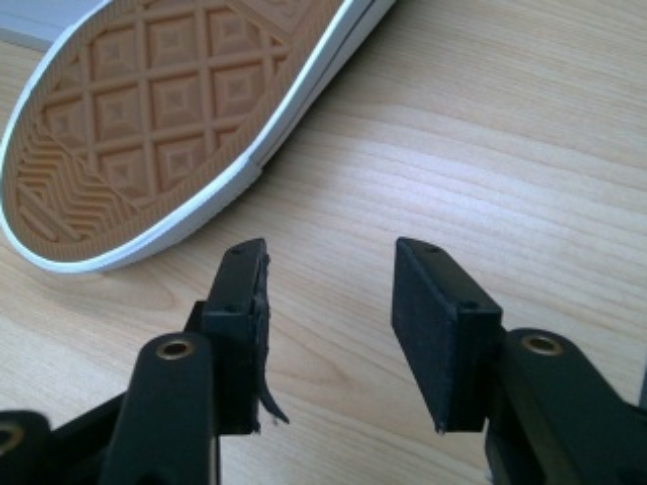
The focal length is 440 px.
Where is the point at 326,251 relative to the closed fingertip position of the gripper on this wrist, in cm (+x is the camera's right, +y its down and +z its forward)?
(0.0, -0.3, 8.0)

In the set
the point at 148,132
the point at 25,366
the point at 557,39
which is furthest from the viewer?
the point at 557,39

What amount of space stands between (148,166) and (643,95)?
219 millimetres

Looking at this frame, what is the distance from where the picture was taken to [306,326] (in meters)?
0.183

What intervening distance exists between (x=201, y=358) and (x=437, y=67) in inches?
7.83

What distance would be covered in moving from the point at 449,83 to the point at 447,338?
6.83 inches

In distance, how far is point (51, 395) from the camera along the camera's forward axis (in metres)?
0.178

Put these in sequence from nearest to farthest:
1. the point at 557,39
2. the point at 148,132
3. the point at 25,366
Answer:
1. the point at 148,132
2. the point at 25,366
3. the point at 557,39

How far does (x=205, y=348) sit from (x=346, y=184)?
143 millimetres

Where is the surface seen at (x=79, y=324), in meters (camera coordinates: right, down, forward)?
(-0.108, 0.036, 0.187)

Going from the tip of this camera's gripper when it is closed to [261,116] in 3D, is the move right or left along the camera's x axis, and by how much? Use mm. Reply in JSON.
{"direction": "left", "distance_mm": 24}

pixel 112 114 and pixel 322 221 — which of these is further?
pixel 322 221

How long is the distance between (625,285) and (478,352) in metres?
0.143

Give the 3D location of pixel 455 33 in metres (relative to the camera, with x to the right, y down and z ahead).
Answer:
(0.066, -0.105, 0.225)

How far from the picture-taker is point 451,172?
0.660ft

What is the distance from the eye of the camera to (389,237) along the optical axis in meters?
0.193

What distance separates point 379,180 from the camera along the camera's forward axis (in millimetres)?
202

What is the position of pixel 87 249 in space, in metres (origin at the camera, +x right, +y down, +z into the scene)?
(-0.091, 0.003, 0.164)

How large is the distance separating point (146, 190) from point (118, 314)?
0.063 metres

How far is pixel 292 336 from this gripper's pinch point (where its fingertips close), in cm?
7.7

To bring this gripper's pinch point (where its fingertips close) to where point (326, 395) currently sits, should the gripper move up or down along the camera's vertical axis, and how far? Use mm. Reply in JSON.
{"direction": "down", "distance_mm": 54}

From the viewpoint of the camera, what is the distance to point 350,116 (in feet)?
0.699

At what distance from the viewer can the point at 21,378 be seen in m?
0.181

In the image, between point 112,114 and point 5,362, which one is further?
point 5,362

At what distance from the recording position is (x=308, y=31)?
0.161 meters

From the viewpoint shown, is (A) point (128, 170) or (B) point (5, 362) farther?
(B) point (5, 362)

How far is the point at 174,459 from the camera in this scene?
1.90 inches
